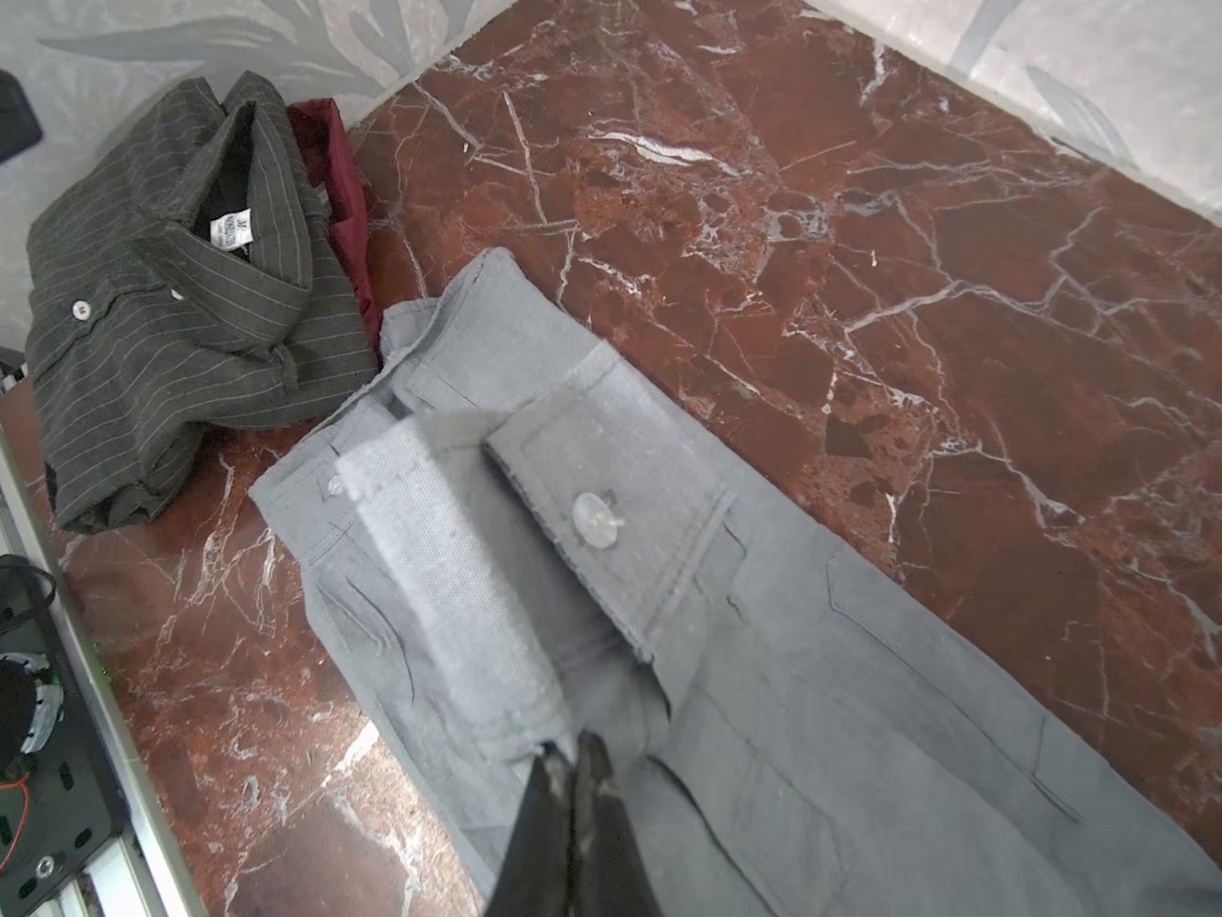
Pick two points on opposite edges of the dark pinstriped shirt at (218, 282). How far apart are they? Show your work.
True size ≈ 21.3 cm
Edges: (26, 349), (328, 245)
Apparent size = √((328 - 26)² + (349 - 245)²) = 319 px
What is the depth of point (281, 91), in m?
0.48
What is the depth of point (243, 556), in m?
0.34
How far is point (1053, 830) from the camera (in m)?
0.24
